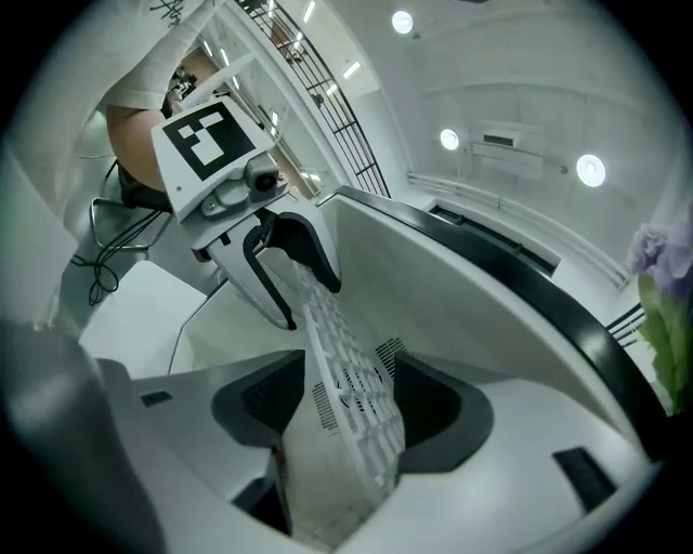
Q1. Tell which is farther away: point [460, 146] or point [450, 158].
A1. point [450, 158]

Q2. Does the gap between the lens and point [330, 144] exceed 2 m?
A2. yes

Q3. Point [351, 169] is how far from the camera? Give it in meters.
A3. 3.93

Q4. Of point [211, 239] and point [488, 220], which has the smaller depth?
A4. point [211, 239]

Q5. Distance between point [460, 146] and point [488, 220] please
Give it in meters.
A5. 1.93

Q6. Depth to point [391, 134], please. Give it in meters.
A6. 3.80

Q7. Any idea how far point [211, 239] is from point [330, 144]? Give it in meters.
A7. 4.59

